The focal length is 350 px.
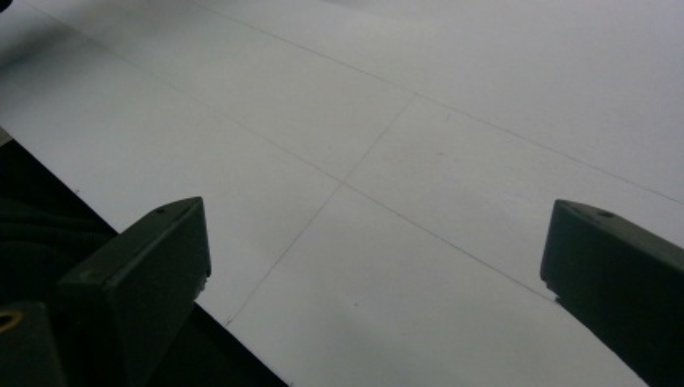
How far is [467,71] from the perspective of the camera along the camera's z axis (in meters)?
0.267

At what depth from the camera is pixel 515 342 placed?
171 millimetres

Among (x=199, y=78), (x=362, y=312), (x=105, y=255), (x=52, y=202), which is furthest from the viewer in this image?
(x=199, y=78)

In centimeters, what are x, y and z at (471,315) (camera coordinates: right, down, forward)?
(6.7, 6.3, 17.9)

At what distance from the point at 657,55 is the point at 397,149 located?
0.206 m

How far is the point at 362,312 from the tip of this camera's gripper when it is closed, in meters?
0.093

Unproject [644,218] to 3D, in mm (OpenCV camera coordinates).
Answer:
(170, 14, 195)

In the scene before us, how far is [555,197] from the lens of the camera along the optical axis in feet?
0.679

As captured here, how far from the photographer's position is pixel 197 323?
0.630ft

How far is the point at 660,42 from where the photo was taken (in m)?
0.261

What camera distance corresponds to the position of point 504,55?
0.271 m

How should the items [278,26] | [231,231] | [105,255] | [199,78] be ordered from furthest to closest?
[278,26] → [199,78] → [231,231] → [105,255]

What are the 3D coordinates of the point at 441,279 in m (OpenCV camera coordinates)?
(0.054, 0.047, 0.190)

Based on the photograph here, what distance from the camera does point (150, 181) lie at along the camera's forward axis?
9.61 inches

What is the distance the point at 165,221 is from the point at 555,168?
22.2 cm

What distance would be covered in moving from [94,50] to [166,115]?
13.0 centimetres

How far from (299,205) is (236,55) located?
16.4 cm

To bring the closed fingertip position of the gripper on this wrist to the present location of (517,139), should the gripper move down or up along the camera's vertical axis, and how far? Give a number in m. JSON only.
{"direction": "up", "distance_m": 0.042}

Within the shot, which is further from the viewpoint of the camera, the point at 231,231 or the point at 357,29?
the point at 357,29

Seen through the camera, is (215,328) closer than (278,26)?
Yes

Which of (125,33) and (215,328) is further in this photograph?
(125,33)

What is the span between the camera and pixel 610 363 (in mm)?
162

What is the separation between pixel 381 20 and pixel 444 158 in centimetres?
15.6

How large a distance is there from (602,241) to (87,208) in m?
0.284

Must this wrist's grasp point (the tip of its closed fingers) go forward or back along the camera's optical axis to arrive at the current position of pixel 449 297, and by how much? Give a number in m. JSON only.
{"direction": "forward", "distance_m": 0.073}

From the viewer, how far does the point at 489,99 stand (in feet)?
0.821

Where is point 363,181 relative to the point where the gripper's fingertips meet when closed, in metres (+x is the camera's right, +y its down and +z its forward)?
(0.006, -0.014, 0.115)
